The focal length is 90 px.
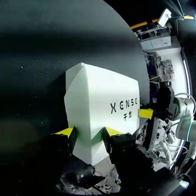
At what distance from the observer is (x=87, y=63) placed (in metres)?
0.152

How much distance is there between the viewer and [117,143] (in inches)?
2.83

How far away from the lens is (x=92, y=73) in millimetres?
102

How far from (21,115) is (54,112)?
4.8 centimetres

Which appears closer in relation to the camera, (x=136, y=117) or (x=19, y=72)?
(x=19, y=72)

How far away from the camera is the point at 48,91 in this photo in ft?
0.332

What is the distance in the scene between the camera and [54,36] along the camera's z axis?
10.0 cm

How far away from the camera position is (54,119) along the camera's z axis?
0.106 meters

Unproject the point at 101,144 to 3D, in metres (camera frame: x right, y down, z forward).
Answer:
(0.007, 0.067, 0.112)

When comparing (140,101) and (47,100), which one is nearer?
(47,100)

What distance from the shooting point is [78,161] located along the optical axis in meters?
0.131

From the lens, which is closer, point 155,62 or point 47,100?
point 47,100

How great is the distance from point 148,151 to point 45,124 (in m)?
2.014

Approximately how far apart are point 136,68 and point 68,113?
37.4cm

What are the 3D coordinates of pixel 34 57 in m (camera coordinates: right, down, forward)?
(-0.083, -0.055, 0.083)

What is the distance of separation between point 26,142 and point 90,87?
113 mm

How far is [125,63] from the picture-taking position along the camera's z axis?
277mm
